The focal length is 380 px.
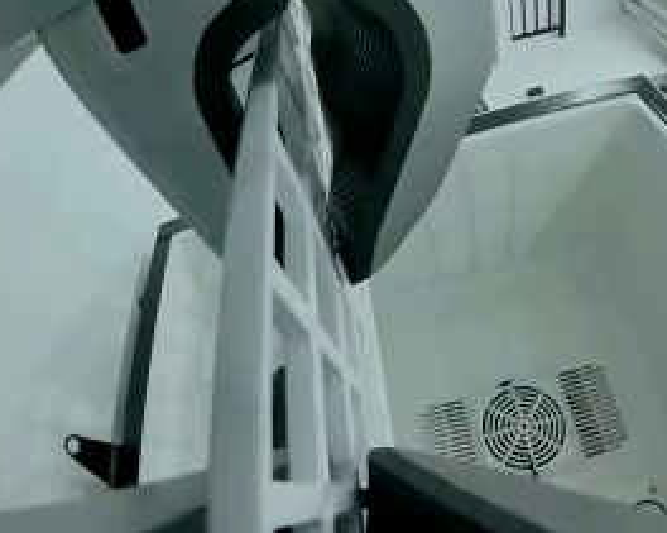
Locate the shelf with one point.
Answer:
(294, 461)

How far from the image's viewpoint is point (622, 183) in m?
0.28

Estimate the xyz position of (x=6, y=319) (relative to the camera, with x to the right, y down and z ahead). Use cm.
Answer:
(-20.9, 3.3, 20.1)

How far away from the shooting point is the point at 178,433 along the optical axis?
0.25 meters

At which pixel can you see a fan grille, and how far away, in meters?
(524, 425), 0.322 meters

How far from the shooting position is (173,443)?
9.69 inches

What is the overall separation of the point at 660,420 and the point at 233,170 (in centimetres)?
42.3

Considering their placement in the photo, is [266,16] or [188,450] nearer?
[266,16]

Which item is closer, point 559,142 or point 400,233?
point 400,233

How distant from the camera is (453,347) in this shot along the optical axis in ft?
1.30

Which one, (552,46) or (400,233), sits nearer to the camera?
(400,233)

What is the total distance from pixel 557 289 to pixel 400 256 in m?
0.18

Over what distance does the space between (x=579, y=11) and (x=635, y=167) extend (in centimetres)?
540.1

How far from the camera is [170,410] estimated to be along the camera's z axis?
0.843ft

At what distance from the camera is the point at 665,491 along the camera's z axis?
245 mm

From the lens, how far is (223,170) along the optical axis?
0.284 ft

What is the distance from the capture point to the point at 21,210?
9.07 inches

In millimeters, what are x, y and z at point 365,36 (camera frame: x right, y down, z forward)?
(8, -61, 92)

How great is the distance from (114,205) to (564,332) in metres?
0.46
